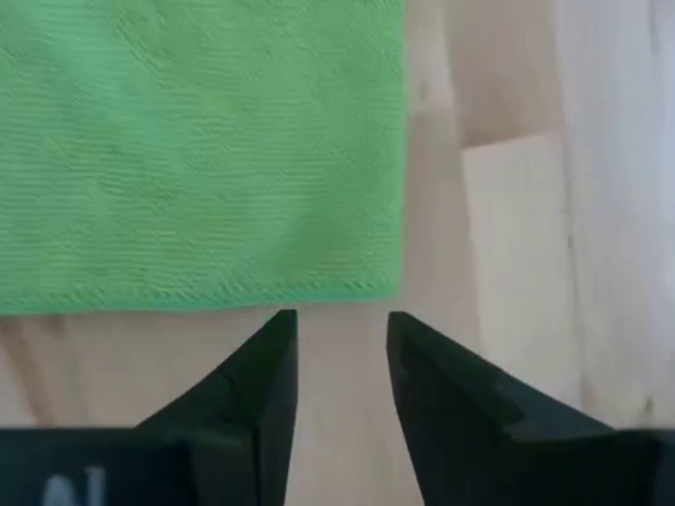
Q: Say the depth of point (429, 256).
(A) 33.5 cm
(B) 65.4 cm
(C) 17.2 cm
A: (C)
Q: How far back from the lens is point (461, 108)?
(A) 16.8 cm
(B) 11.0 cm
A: (A)
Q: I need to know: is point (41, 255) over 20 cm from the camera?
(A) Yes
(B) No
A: (B)
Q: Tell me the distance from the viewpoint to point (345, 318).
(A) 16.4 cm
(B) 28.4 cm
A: (A)
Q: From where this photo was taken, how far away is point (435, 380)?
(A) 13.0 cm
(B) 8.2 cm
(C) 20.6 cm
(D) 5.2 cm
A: (B)
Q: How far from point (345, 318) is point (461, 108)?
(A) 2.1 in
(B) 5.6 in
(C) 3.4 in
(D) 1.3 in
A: (C)
